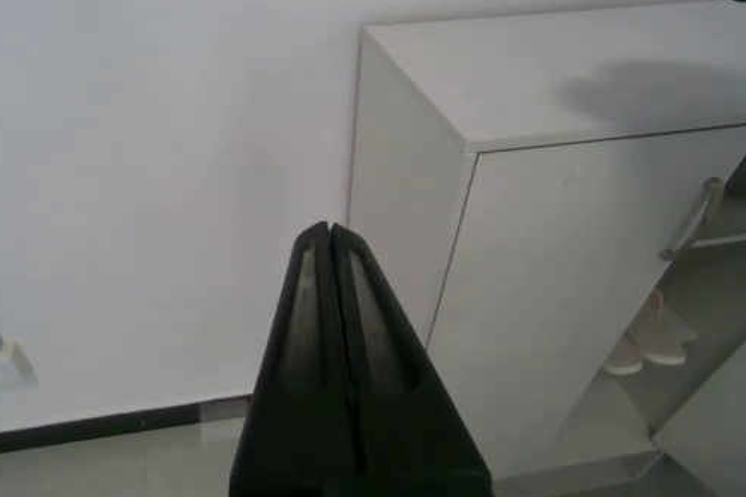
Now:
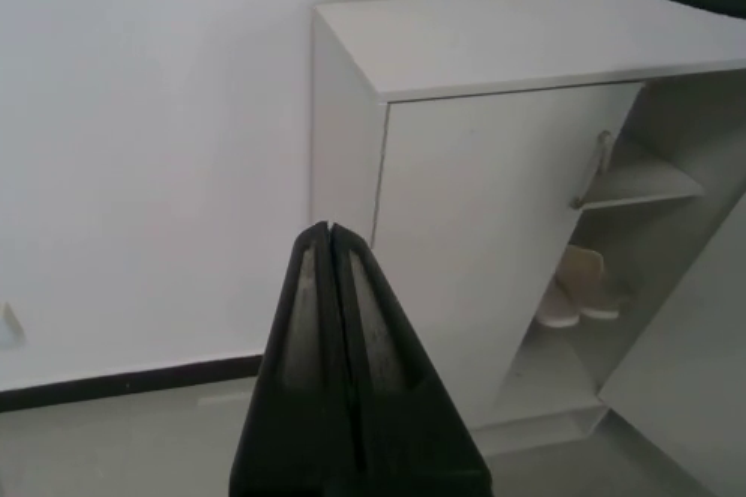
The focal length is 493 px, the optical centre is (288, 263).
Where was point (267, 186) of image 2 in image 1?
[300, 219]
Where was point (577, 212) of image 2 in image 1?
[667, 262]
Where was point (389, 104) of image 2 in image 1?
[479, 154]
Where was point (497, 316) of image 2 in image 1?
[562, 370]
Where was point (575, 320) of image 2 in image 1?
[639, 367]
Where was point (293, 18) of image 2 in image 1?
[337, 41]
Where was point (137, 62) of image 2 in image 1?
[163, 89]
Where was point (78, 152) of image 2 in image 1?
[96, 185]
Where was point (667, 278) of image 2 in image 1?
[740, 321]
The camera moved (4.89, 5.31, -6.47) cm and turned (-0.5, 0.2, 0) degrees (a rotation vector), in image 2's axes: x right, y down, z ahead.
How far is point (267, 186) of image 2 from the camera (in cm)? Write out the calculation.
Same point in image 1: (300, 219)
Lens distortion: small
With the camera's turn undone = (300, 219) rotated by (0.5, -0.2, 0) degrees = (298, 215)
Disparity in x = 298 - 267 = 31 px
Pixels from centre = 298 - 288 = 10 px
Depth = (focal length × move right - pixels from centre × move ahead) / disparity = (493 × 4.89 - 10 × (-6.47)) / 31 = (2410.77 - (-64.7)) / 31 = 2475.47 / 31 = 79.9 cm
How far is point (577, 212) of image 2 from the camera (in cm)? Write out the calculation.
Same point in image 1: (667, 262)
Lens distortion: small
With the camera's turn undone = (667, 262) rotated by (0.5, -0.2, 0) degrees = (664, 258)
Disparity in x = 664 - 577 = 87 px
Pixels from centre = 664 - 288 = 376 px
Depth = (focal length × move right - pixels from centre × move ahead) / disparity = (493 × 4.89 - 376 × (-6.47)) / 87 = (2410.77 - (-2432.72)) / 87 = 4843.49 / 87 = 55.7 cm
